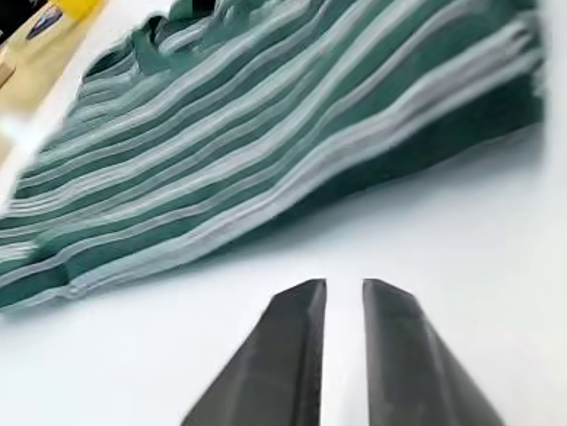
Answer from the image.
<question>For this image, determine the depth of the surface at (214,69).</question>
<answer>Roughly 9.6 in from the viewpoint.</answer>
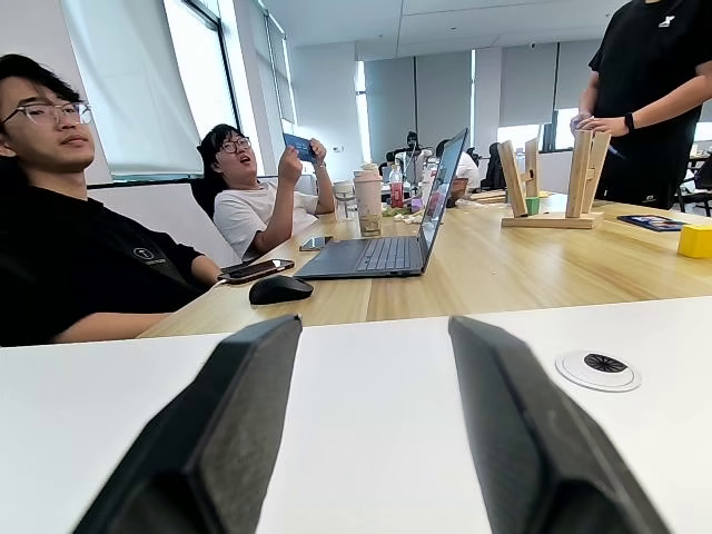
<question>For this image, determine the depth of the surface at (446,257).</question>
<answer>Roughly 23.6 in from the viewpoint.</answer>
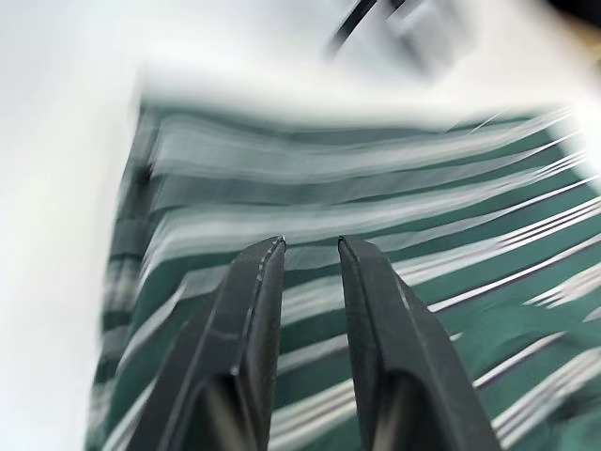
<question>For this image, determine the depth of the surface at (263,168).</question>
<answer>Roughly 6.1 in from the viewpoint.</answer>
